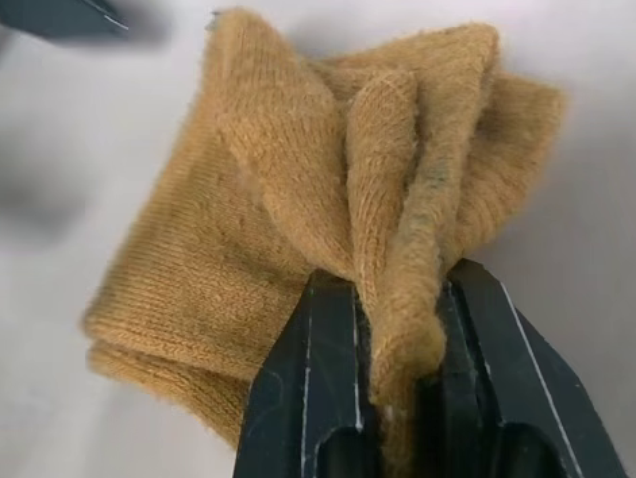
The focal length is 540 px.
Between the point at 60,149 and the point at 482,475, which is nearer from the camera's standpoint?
the point at 482,475

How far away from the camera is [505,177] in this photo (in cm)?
8.4

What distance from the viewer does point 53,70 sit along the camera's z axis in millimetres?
168

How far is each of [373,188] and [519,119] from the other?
3.2 centimetres

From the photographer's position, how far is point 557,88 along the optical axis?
3.91 inches

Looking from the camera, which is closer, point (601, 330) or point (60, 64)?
point (601, 330)

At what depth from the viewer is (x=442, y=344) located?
2.47 inches

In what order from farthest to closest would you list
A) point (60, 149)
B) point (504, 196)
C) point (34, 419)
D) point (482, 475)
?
1. point (60, 149)
2. point (34, 419)
3. point (504, 196)
4. point (482, 475)

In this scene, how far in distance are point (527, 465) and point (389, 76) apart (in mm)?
62

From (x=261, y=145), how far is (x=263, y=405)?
4.5 cm

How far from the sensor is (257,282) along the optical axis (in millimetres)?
93

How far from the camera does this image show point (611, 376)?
84 millimetres

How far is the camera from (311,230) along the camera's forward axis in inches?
3.24

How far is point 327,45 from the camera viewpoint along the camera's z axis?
0.131 meters

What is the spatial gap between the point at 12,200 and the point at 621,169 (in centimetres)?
15.7

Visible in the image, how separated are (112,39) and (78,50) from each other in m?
0.013

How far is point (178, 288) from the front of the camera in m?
0.093

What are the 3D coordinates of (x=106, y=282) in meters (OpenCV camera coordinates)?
(-0.038, 0.008, 0.096)

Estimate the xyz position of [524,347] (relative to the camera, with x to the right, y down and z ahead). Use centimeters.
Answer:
(2.5, 1.3, 6.5)

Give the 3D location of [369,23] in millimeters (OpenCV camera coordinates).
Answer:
(13, -53, 128)

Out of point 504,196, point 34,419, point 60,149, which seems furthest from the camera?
point 60,149

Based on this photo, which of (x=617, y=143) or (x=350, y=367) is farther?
(x=617, y=143)
